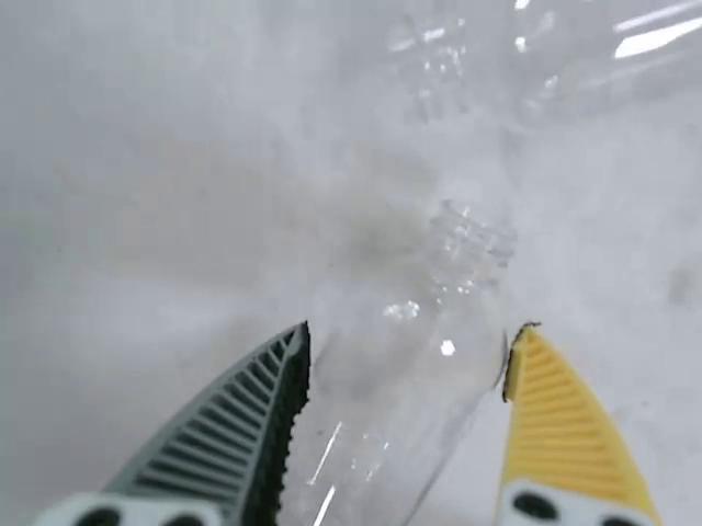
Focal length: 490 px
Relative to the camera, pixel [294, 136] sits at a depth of 12.4 cm.
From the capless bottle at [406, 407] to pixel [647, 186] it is 9.1 cm.
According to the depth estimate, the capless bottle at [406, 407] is 15.5 cm from the camera.
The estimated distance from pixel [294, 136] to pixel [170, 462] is 7.9 cm.
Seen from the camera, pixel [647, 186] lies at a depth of 12.7 cm.
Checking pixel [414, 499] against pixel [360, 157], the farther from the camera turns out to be pixel [414, 499].
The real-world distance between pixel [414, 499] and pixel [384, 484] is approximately 1.2 cm.
